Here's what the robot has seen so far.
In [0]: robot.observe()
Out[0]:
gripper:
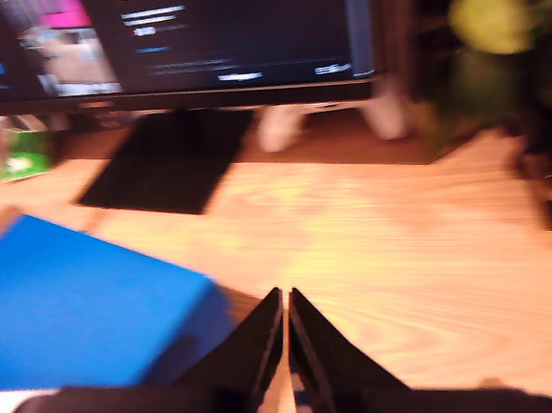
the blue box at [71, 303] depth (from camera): 26.2 centimetres
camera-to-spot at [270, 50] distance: 33.5 centimetres
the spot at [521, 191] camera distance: 37.9 centimetres
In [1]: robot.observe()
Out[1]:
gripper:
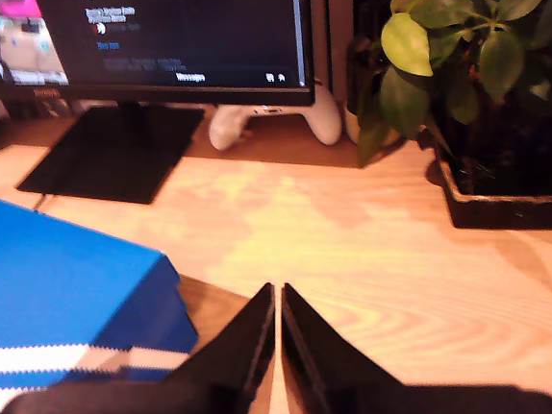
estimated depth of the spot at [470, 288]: 36.2 centimetres
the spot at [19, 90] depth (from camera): 45.9 centimetres
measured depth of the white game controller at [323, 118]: 50.6 centimetres
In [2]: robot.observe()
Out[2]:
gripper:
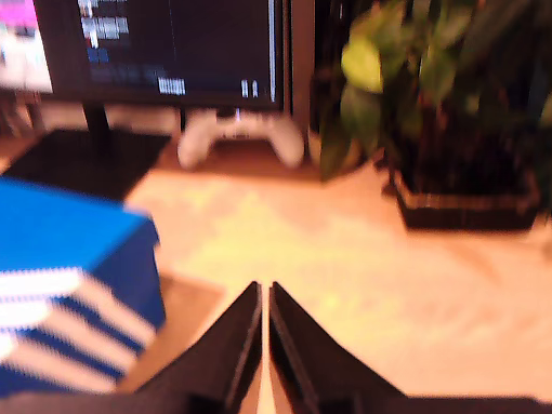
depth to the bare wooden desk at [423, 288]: 43.3 centimetres
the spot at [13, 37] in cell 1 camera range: 41.6 centimetres
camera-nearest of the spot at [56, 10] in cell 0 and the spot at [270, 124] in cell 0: The spot at [56, 10] in cell 0
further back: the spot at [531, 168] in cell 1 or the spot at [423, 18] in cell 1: The spot at [531, 168] in cell 1
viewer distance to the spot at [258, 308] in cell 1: 11.1 centimetres
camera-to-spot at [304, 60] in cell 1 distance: 35.3 centimetres
